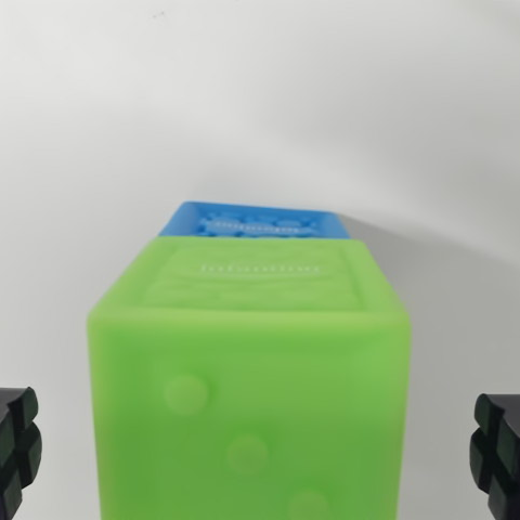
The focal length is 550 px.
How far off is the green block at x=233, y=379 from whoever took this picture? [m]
0.091 meters
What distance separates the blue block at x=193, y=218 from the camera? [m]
0.167 meters
